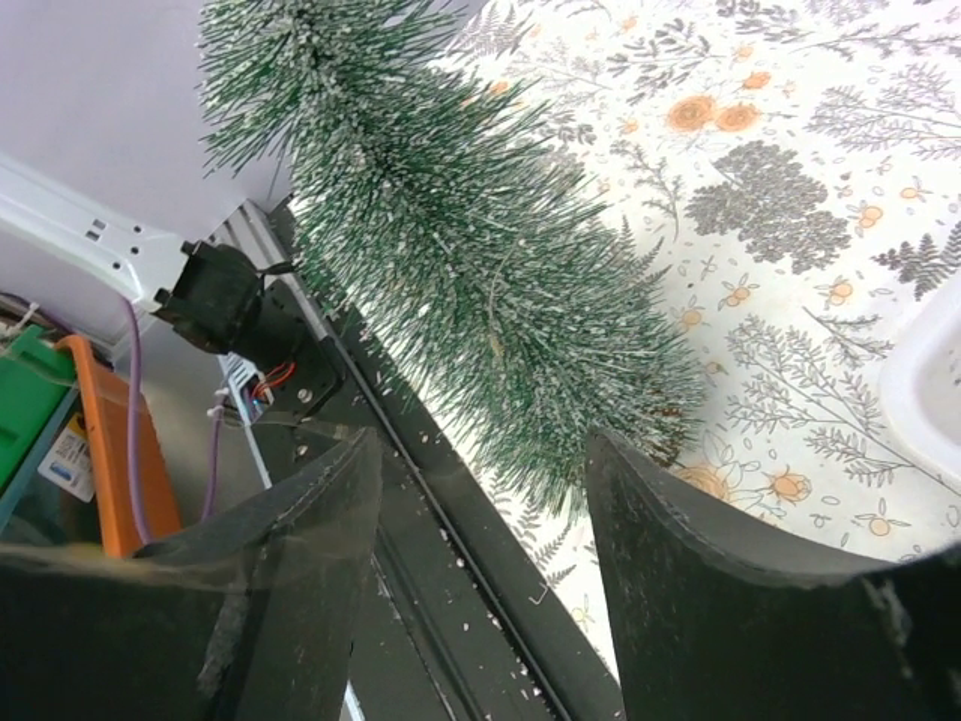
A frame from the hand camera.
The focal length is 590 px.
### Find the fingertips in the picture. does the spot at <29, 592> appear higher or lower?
Lower

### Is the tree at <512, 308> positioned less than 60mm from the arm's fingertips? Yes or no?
No

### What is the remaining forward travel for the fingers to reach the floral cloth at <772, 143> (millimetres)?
~336mm

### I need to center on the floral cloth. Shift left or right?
Right

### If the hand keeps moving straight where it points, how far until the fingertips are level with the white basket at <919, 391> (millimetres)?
~67mm

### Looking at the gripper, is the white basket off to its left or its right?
Right

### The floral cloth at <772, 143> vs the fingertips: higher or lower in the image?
Higher

